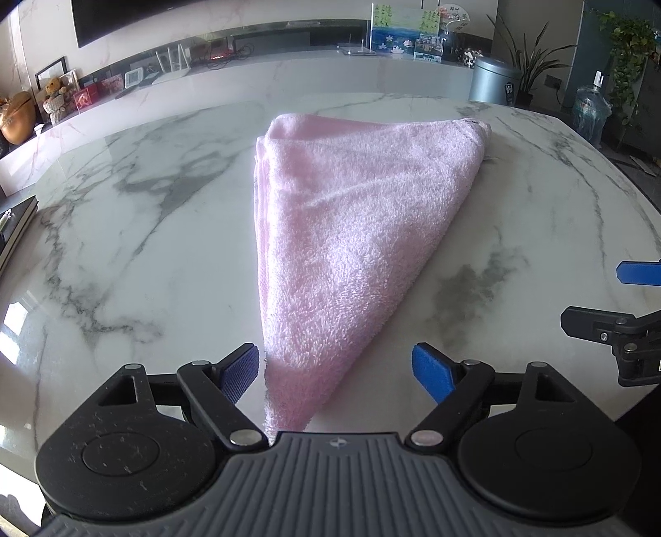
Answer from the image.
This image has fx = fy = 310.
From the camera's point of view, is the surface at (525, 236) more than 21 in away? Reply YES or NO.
NO

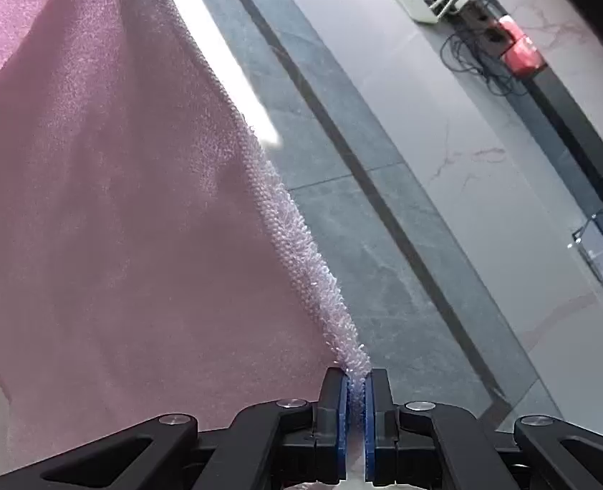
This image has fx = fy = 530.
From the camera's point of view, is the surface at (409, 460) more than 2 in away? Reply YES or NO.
YES

